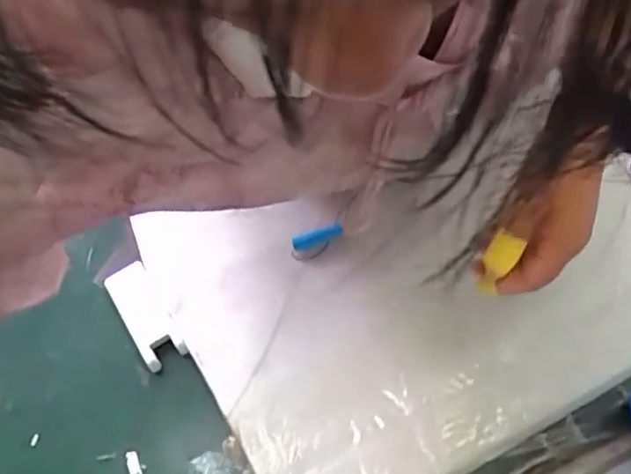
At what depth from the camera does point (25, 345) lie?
22.87 inches

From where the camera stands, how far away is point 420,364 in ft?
1.822

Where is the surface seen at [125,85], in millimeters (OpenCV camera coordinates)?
(-82, -65, 269)

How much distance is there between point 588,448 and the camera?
51.5 centimetres

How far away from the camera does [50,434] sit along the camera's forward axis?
0.548 meters

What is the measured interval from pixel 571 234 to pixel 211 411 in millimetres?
333

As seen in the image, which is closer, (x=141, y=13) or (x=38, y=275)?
(x=141, y=13)

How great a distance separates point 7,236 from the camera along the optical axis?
0.316 metres

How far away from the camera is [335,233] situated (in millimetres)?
589

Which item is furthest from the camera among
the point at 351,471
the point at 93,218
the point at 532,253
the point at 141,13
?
the point at 351,471

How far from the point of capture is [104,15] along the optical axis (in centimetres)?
25.8

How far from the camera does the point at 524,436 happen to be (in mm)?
519

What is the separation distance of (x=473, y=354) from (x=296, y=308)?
0.166 m

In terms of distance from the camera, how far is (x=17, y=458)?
53.3 centimetres

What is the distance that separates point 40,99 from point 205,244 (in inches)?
14.05

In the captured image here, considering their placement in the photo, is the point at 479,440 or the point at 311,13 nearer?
the point at 311,13

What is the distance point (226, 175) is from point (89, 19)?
0.109m

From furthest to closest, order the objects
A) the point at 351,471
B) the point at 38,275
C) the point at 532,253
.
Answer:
1. the point at 351,471
2. the point at 532,253
3. the point at 38,275

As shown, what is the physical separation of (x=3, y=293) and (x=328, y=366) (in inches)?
11.27

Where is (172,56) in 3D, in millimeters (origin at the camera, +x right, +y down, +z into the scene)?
(-64, -81, 278)

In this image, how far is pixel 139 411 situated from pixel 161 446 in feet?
0.124

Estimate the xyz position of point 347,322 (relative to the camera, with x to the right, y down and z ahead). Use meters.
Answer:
(0.029, 0.079, 0.573)

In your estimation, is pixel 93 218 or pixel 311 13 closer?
pixel 93 218
